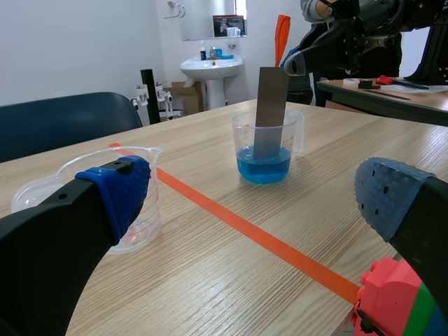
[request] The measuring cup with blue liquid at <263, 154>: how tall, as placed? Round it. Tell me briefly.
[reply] It's 3in tall.
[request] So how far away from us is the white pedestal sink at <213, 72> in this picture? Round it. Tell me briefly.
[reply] It's about 89in away.
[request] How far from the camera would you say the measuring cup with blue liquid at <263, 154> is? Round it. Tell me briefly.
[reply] Approximately 14in.
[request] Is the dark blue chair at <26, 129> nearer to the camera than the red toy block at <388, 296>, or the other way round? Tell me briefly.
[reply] The red toy block.
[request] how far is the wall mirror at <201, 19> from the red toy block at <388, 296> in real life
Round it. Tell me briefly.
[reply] I get 111in.
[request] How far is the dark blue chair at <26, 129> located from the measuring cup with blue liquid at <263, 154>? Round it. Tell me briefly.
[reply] That's roughly 24in.
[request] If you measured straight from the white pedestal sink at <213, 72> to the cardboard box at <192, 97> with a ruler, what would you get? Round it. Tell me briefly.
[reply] About 12in apart.
